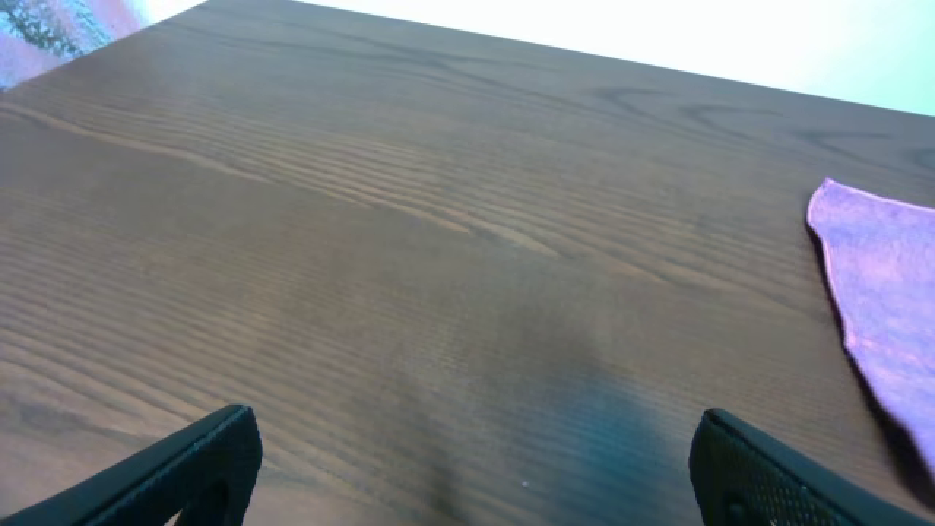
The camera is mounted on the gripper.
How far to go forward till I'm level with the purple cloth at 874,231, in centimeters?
26.2 cm.
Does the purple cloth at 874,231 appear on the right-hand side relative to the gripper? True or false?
True.
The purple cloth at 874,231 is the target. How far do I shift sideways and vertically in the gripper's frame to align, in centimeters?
30.7 cm right, then 6.3 cm down.
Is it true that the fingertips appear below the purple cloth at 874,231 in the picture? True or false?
True.
